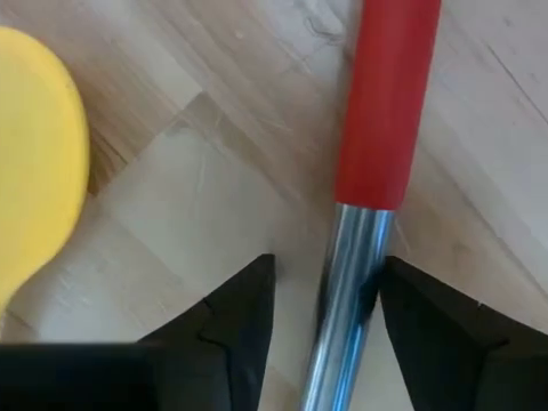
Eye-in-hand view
The red sleeve seen at (x=385, y=103) sits 84 mm from the camera.
The z-distance from the camera to the point at (x=513, y=136) is 102 mm.
The distance of the red sleeve seen at (x=385, y=103) from the point at (x=185, y=35) is about 56 mm.
The camera sees the point at (x=483, y=166) at a depth of 104 mm.
